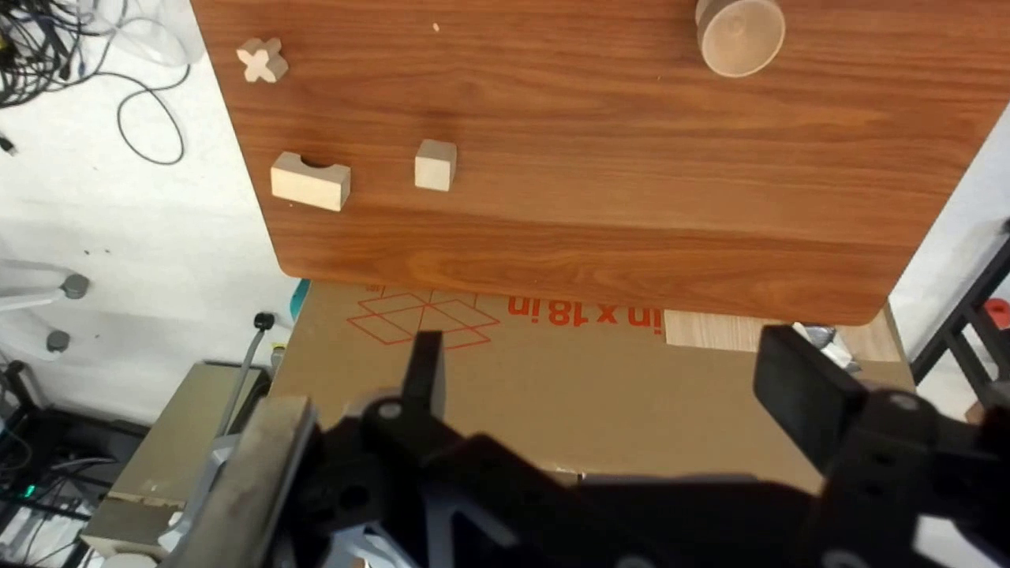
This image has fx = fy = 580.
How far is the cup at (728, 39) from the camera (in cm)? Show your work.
True span ≈ 4.9 cm
Edge pixels: (697, 39), (783, 39)
Span in pixels = 783 - 697 = 86 px
Distance from the camera = focal length · true span / span in pixels = 580 · 4.9 / 86 = 33.0 cm
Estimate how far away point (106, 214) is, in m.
1.776
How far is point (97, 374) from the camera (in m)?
2.414
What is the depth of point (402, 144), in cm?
50.1
